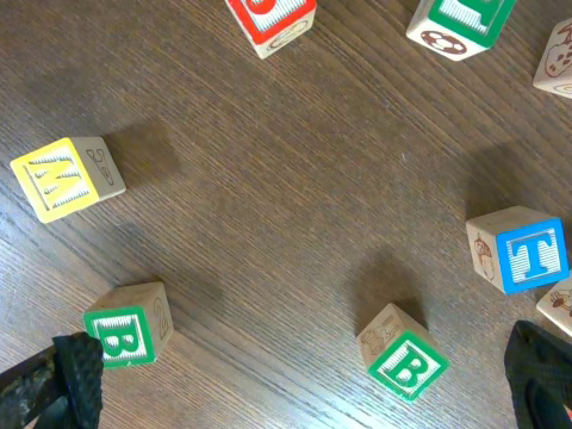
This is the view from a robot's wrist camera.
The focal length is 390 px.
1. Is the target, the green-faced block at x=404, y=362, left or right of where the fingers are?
right
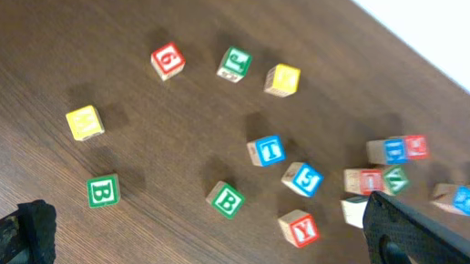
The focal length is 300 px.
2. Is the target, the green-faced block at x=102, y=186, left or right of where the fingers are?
left
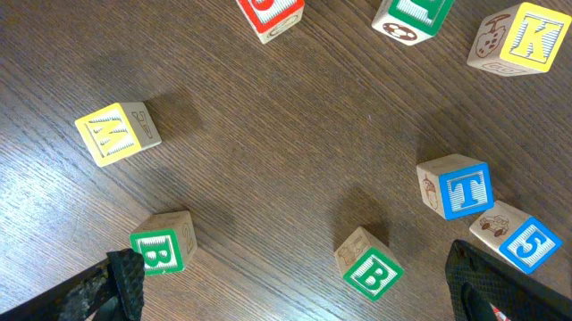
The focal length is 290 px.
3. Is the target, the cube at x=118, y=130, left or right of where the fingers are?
left
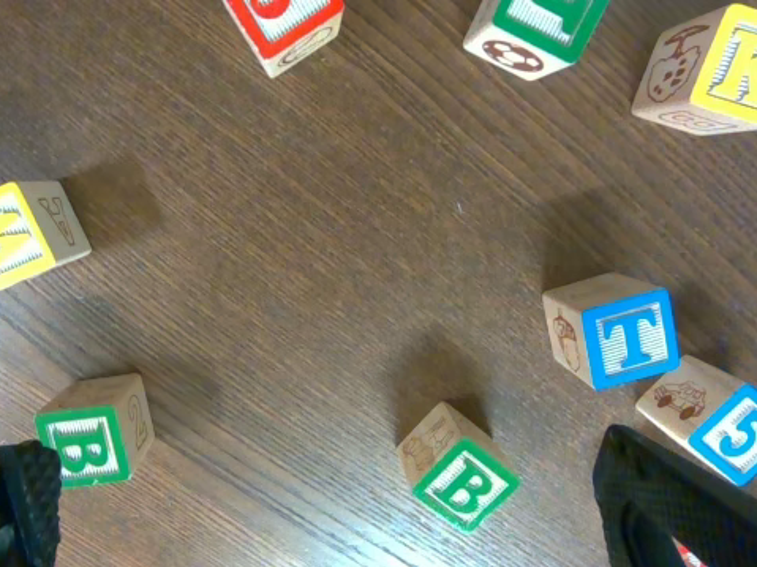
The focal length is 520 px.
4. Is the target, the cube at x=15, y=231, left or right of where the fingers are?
left
